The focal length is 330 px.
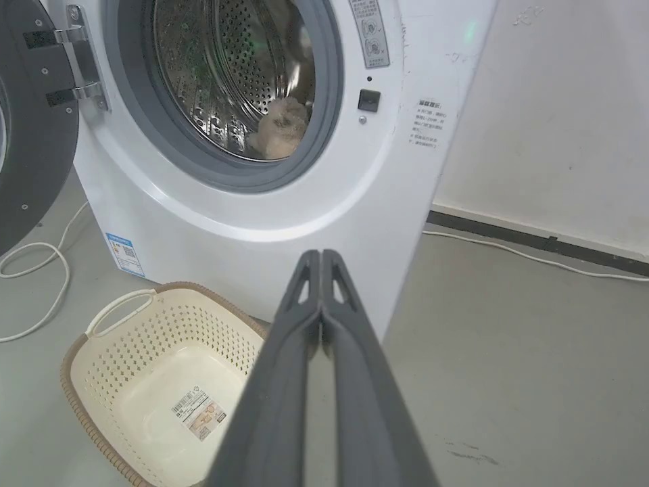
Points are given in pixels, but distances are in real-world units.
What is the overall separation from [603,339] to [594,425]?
234 millimetres

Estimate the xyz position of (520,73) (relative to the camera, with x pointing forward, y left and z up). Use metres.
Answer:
(0.725, -0.432, 0.375)

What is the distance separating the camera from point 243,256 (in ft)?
1.846

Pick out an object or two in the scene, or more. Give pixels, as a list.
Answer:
- looped cable [30, 266]

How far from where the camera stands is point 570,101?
2.387ft

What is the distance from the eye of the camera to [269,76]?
76.0 cm

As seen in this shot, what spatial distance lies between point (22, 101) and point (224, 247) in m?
0.334

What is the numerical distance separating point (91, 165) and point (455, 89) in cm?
58.2

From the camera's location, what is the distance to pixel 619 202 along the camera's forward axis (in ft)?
2.698

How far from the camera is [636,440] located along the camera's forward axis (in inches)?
22.51

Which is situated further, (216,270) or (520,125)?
(520,125)

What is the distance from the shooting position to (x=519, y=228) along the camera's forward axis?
0.932 meters

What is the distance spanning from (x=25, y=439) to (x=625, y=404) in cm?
106.3

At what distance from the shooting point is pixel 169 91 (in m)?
0.529

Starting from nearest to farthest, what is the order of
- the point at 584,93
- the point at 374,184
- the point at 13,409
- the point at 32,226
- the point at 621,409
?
the point at 374,184, the point at 32,226, the point at 13,409, the point at 621,409, the point at 584,93

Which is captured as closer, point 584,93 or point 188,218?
point 188,218

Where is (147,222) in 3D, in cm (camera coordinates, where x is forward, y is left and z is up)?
(59.6, 32.9, 3.8)

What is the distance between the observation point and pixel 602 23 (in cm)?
63.2
